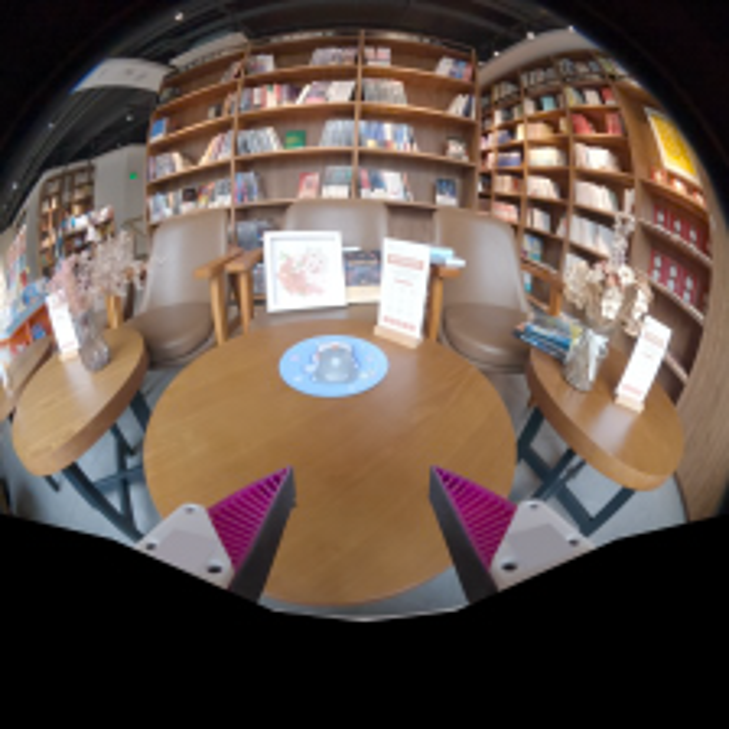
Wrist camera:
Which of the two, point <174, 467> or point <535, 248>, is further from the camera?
point <535, 248>
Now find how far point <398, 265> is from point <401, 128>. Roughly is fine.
around 1.67 meters
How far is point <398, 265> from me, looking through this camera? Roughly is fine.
around 0.55 meters
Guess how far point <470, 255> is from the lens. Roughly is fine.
around 1.13 meters
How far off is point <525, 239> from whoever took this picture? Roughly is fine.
around 2.54 meters
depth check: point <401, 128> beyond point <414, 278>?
yes
